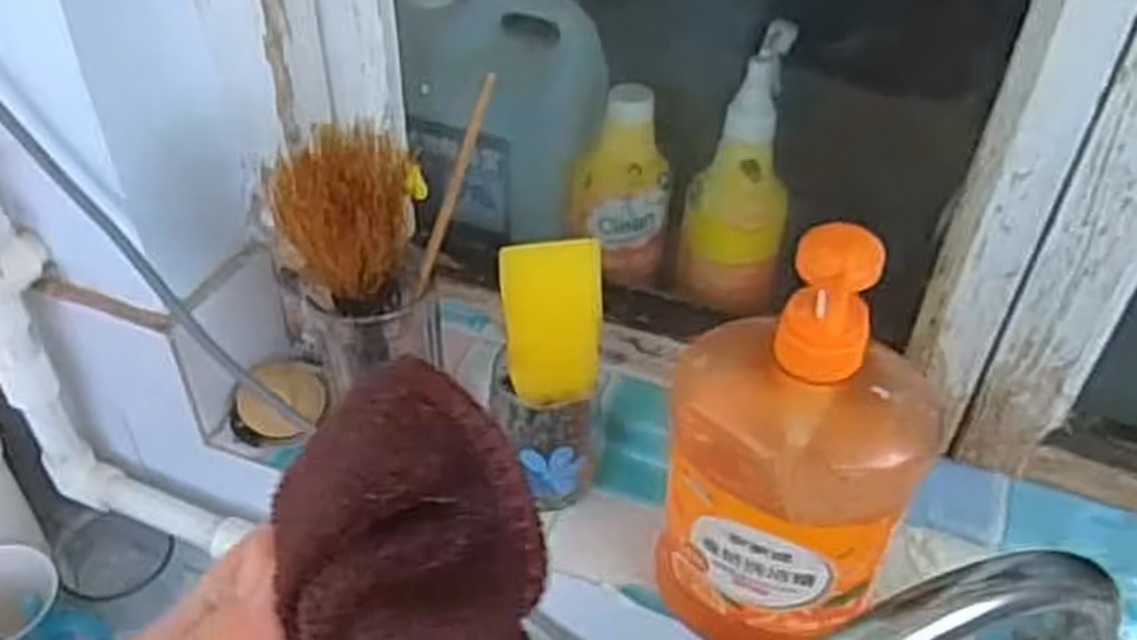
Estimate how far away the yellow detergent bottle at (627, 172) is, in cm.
68.8
